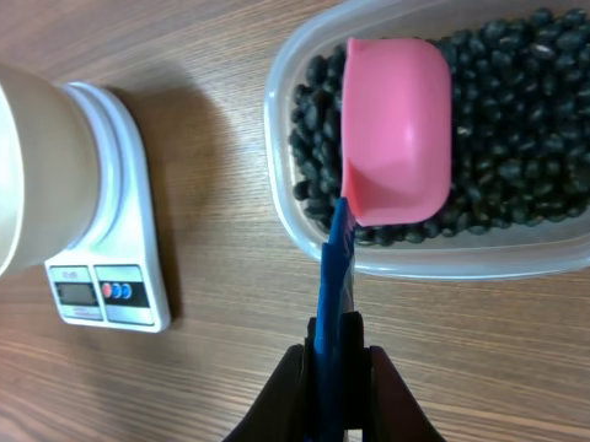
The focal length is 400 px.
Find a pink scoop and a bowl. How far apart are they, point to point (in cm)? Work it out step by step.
Pink scoop: pixel (396, 79), depth ≈ 13.7 cm
Bowl: pixel (25, 170), depth ≈ 24.3 cm
Gap across the image ≈ 21.4 cm
Depth gap = 24.3 − 13.7 = 10.6 cm
Straight-line distance = √(gap across the image² + depth gap²) = √(21.4² + 10.6²) = 23.9 cm
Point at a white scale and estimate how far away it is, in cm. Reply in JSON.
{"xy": [103, 271], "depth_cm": 34.9}
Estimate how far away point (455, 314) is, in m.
0.234
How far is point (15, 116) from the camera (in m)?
0.243
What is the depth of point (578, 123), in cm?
16.2
